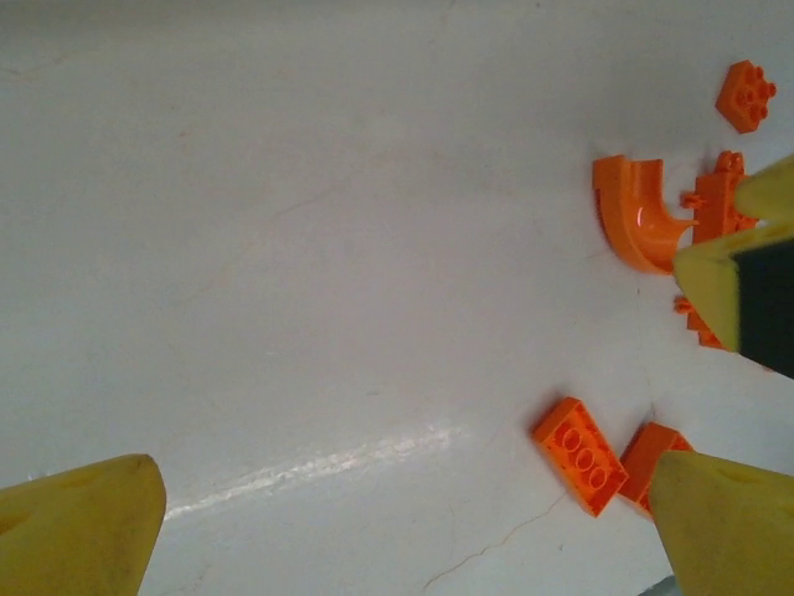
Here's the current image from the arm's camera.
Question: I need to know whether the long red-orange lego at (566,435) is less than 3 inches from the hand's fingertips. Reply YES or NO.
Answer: NO

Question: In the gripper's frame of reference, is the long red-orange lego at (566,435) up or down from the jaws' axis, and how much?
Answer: 4.0 inches down

